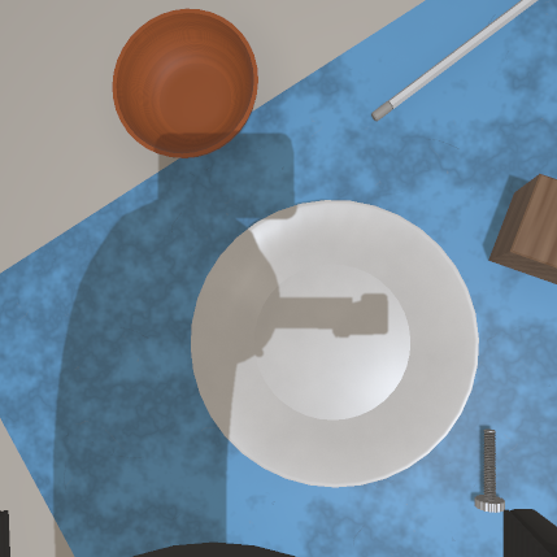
Q1. How far laterally do the gripper fingers have to travel to be aligned with the cube? Report lengths in cm. Digits only. Use signs: + is right.
A1. 16.5

Q2. Report the horizontal and vertical correction that brings the gripper in line with the plate seen at (334,343). Report lengths in cm. Digits only. Positive means right and down.
A2. [3.7, -1.5]

Q3. How far do the fingertips need to slide left or right to match up with the pencil? Report lengths in cm. Digits only. Use signs: + is right.
A3. 11.8

Q4. Operator question: how far should I jog the arm left/right and up/down to center on the bowl seen at (185,83)? Report lengths in cm. Digits only. Positive means right and down.
A4. [-7.3, -20.6]

Q5. Is the bolt left or right of the robot hand?
A5. right

